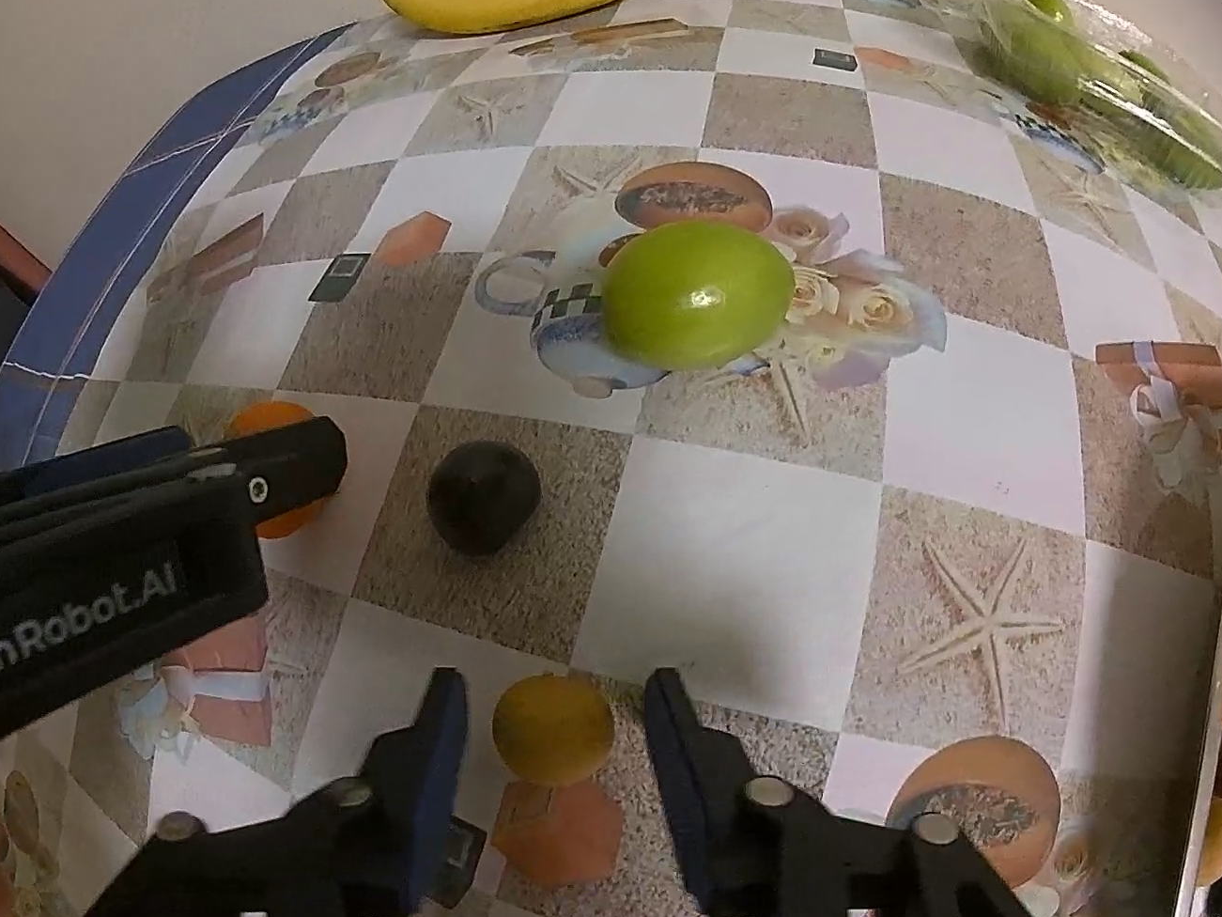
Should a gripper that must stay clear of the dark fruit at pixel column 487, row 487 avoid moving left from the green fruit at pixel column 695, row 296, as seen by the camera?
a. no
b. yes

b

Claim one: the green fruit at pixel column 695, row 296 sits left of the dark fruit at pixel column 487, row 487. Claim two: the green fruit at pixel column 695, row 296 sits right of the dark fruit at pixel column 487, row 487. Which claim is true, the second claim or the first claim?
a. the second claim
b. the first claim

a

